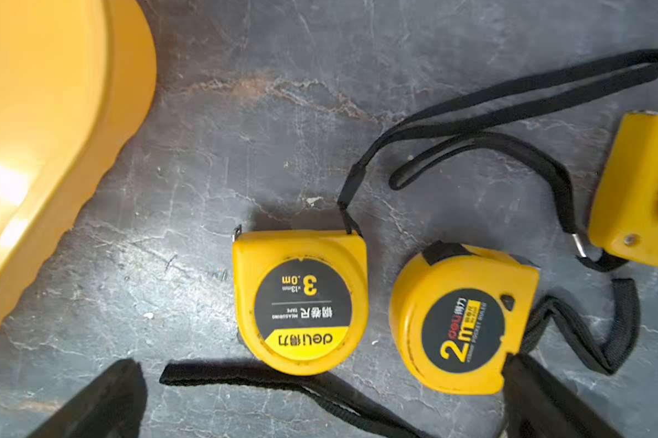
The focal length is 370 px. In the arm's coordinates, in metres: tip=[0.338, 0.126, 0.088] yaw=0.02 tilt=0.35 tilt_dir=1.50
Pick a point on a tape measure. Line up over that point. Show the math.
Tape measure: at (300, 274)
Spot straight below the gripper: (318, 299)
Gap right in the picture ≈ -0.007 m
Gap up in the picture ≈ 0.010 m
Picture right, in the arm's axes = (cos(yaw), sin(yaw)) = (cos(0.02), sin(0.02)) = (1.000, 0.020)
Picture up, in the arm's axes = (-sin(yaw), cos(yaw)) = (-0.020, 1.000)
Move = gap right · picture right + gap up · picture up = -0.007 · (1.000, 0.020) + 0.010 · (-0.020, 1.000) = (-0.007, 0.010) m
Goal = tip + move = (0.338, 0.126) + (-0.007, 0.010) = (0.331, 0.136) m
Length of the move = √((-0.007)² + 0.010²) = 0.012 m
Lined up before the move (within 0.02 m)? 0.012 < 0.02, so yes
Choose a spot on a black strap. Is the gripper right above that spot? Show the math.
Black strap: at (366, 416)
Spot straight below the gripper: (318, 299)
Gap right in the picture ≈ 0.026 m
Gap up in the picture ≈ -0.069 m
Picture right, in the arm's axes = (cos(yaw), sin(yaw)) = (cos(0.02), sin(0.02)) = (1.000, 0.020)
Picture up, in the arm's axes = (-sin(yaw), cos(yaw)) = (-0.020, 1.000)
Move = gap right · picture right + gap up · picture up = 0.026 · (1.000, 0.020) + (-0.069) · (-0.020, 1.000) = (0.027, -0.068) m
Goal = tip + move = (0.338, 0.126) + (0.027, -0.068) = (0.365, 0.058) m
Length of the move = √(0.027² + (-0.068)²) = 0.073 m
Lined up (within 0.02 m)? 0.073 ≥ 0.02, so no
